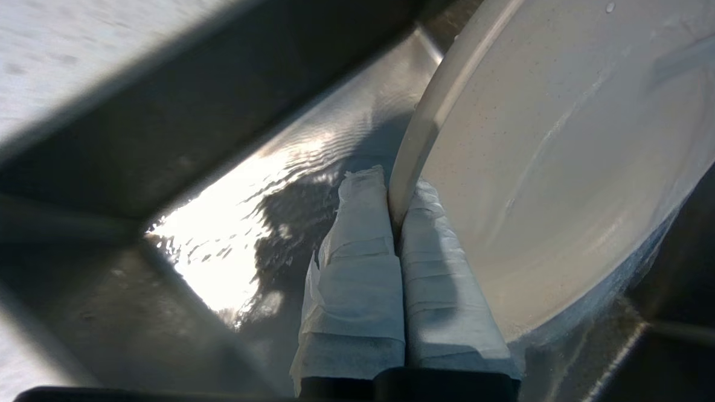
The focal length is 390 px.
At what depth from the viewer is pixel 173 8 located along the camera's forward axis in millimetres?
178

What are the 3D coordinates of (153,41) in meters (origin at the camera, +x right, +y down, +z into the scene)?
(-0.092, -0.072, 0.174)

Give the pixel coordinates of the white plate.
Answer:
(561, 149)

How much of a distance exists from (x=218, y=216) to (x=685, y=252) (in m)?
0.470

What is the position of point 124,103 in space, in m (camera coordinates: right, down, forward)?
(-0.110, -0.046, 0.181)

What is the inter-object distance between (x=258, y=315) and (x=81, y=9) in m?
0.281

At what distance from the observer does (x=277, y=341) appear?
37.3 cm

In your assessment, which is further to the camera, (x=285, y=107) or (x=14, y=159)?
(x=285, y=107)

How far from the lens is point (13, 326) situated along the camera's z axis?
14.3 cm

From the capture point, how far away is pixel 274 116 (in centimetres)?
36.0

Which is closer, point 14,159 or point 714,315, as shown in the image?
point 14,159

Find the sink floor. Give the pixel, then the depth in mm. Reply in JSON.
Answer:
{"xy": [247, 226], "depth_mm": 372}

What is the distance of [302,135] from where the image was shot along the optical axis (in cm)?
39.6

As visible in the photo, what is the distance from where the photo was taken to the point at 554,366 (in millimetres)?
455

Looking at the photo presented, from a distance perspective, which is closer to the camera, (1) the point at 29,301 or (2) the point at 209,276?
(1) the point at 29,301

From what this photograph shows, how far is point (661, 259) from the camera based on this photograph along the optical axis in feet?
1.399

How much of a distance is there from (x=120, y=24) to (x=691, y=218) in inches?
19.07

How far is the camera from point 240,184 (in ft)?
1.219

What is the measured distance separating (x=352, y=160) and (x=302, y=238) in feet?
0.320
